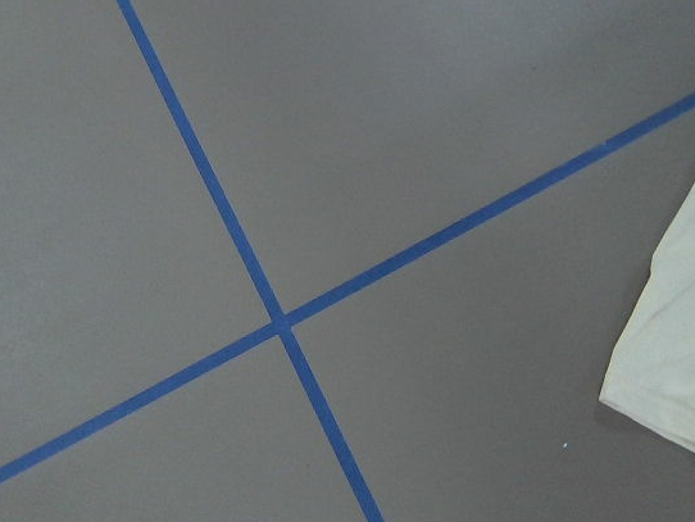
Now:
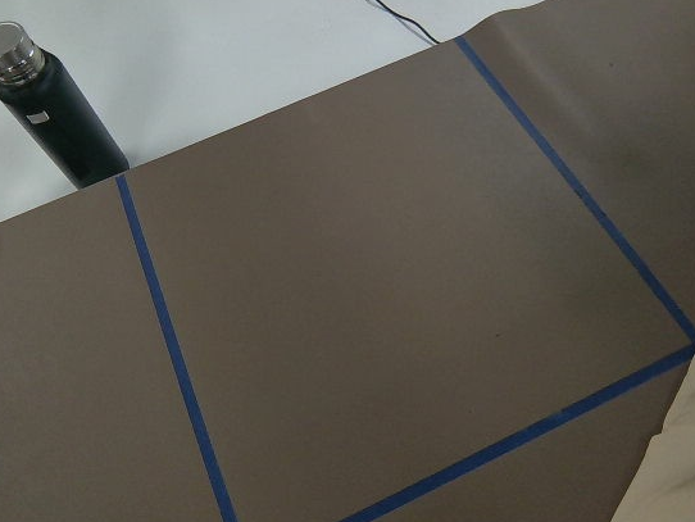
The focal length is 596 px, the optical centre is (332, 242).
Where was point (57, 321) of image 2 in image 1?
[46, 97]
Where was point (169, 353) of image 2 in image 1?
[175, 119]
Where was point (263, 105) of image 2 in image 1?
out of view
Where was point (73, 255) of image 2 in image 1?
[53, 26]
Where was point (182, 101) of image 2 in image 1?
out of view
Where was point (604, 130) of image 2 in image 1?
out of view
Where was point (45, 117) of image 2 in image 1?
out of view
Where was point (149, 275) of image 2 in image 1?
[140, 39]
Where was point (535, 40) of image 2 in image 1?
out of view
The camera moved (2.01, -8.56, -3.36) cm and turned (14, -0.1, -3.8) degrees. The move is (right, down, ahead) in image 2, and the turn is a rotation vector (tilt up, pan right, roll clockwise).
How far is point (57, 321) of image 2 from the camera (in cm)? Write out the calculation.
In image 1: (46, 97)
Lens distortion: small
Corrected for the turn = (46, 97) rotated by (-14, 0.1, 3.8) degrees = (62, 228)
Disparity in y = 228 - 321 = -93 px
Pixels from centre = 228 - 242 = -14 px
Depth = (focal length × move down - pixels from centre × move ahead) / disparity = (596 × (-8.56) - (-14) × (-3.36)) / (-93) = (-5101.76 - 47.04) / (-93) = -5148.8 / (-93) = 55.4 cm
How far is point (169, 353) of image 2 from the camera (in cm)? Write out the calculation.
In image 1: (175, 119)
Lens distortion: small
Corrected for the turn = (175, 119) rotated by (-14, 0.1, 3.8) degrees = (183, 256)
Disparity in y = 256 - 353 = -97 px
Pixels from centre = 256 - 242 = 14 px
Depth = (focal length × move down - pixels from centre × move ahead) / disparity = (596 × (-8.56) - 14 × (-3.36)) / (-97) = (-5101.76 - (-47.04)) / (-97) = -5054.72 / (-97) = 52.1 cm
